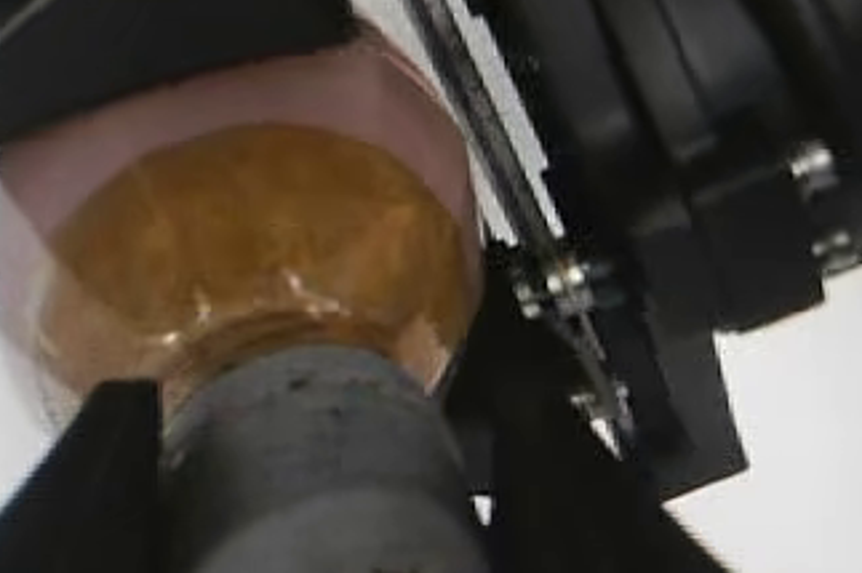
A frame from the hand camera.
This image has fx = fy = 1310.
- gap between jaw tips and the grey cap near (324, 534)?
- 1.7 centimeters
